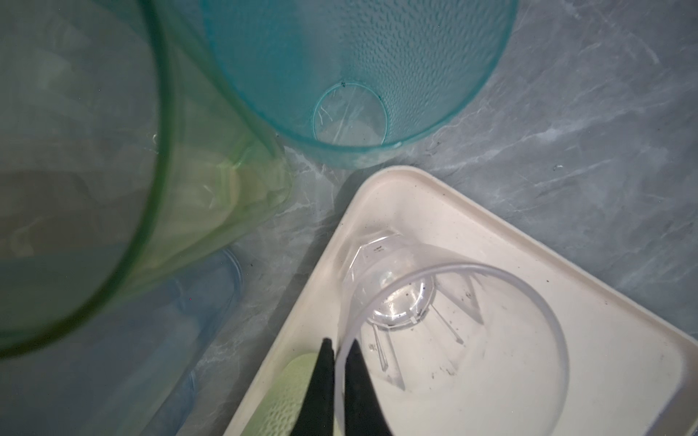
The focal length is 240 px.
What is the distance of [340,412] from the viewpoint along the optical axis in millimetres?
80

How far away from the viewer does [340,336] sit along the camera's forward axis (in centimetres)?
9.6

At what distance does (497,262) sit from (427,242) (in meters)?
0.051

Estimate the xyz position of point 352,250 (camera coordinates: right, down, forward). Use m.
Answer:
(0.008, 0.025, 0.175)

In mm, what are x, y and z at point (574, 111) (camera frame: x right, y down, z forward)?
(161, -66, 168)

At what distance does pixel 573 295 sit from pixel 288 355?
0.681 feet

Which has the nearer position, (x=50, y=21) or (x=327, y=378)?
(x=327, y=378)

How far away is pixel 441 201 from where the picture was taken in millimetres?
170

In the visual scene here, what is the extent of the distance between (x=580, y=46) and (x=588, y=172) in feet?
0.261

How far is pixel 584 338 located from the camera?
0.173 m

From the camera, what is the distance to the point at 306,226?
0.180 m

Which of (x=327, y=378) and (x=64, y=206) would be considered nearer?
(x=327, y=378)

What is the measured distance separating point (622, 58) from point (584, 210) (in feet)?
0.319

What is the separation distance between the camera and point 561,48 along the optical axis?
16.6 centimetres

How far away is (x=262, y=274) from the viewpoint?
184 millimetres

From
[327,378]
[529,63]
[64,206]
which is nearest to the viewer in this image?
[327,378]

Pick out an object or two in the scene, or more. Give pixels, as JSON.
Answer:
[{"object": "corner clear glass", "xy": [490, 339]}]

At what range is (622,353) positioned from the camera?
0.173 m
